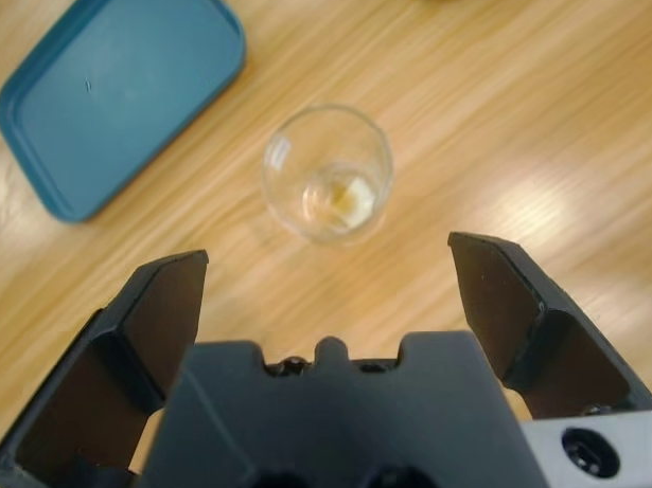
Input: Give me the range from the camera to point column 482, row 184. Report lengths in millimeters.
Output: 231
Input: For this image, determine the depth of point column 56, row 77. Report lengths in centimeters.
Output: 31.2
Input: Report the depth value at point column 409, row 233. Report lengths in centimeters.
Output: 23.9
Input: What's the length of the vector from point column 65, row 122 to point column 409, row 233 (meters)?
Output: 0.334
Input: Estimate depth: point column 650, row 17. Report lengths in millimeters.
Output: 213
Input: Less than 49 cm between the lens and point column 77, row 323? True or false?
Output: True.
